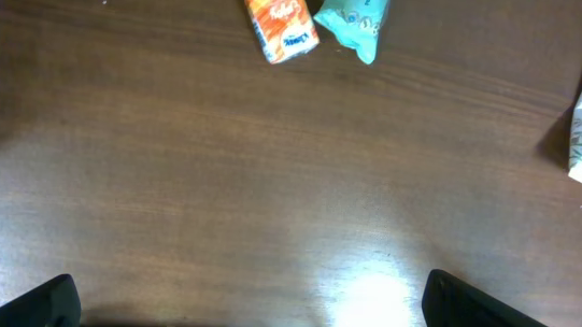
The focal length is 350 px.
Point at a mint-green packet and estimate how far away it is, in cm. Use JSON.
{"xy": [352, 15], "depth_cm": 33.7}
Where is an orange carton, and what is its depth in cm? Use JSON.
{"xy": [275, 1], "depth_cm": 34.0}
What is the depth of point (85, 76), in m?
0.349
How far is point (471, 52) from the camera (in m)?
0.408
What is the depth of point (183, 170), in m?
0.375
